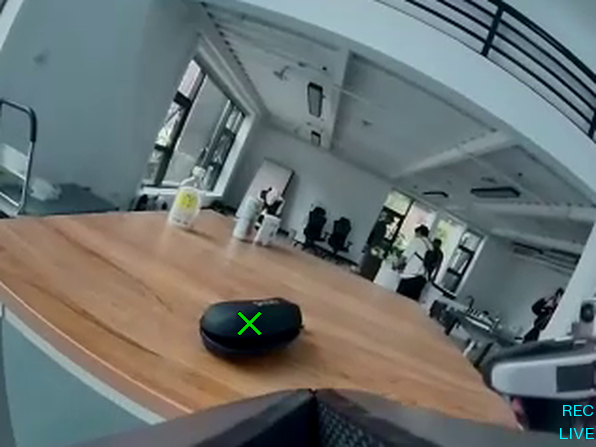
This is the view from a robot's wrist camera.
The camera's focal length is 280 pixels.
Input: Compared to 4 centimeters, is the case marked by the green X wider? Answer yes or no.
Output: Yes.
